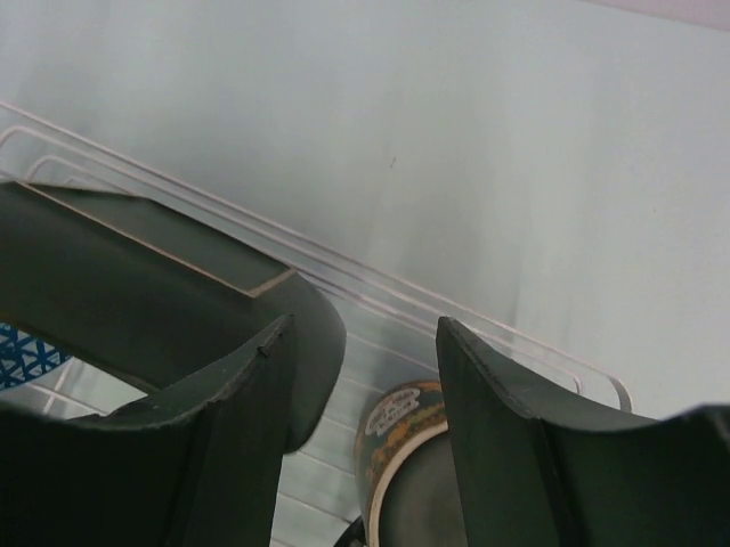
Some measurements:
<question>What's farther from the viewpoint: the mug @ (399, 445) or point (542, 319)? Answer in a sentence.</question>
<answer>Point (542, 319) is the more distant one.</answer>
<question>Compute the norm of the vector from the mug @ (399, 445) to point (542, 319). Give it in inches. Tell me briefly.</question>
<answer>About 7.7 inches, straight-line.</answer>
<question>Can you tell how far point (542, 347) is from the camera? Give it in inches. Answer in a sentence.</question>
<answer>The depth is 13.8 inches.</answer>
<question>How far does the camera sit from point (224, 508)? Give it in inches. Tell me briefly.</question>
<answer>Around 3.0 inches.</answer>
<question>What is the distance between the camera and point (98, 455)? Give it in inches. Tell me briefly.</question>
<answer>Estimated at 1.8 inches.</answer>
<question>What's the distance to point (637, 233) from the camera position? Give it in inches. Answer in a sentence.</question>
<answer>It's about 14.4 inches away.</answer>
